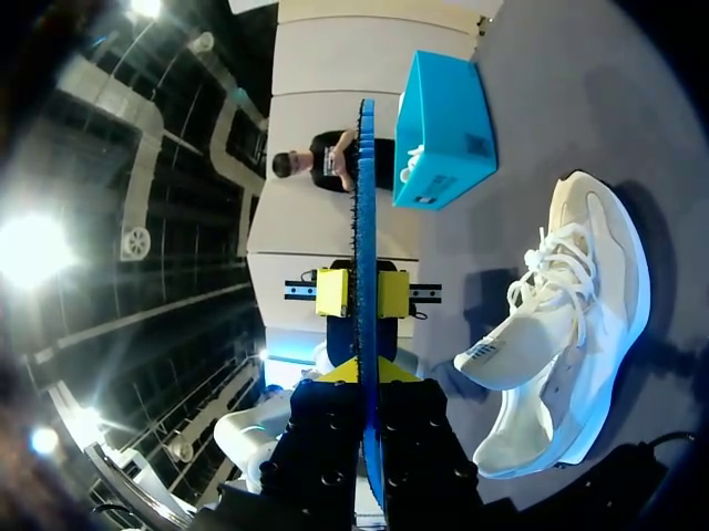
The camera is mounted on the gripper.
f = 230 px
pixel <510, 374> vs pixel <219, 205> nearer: pixel <510, 374>
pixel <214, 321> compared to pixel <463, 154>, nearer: pixel <463, 154>
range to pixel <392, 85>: 59 inches
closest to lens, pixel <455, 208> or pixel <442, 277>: pixel <455, 208>
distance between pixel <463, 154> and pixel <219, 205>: 230 inches
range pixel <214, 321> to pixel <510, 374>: 241 inches
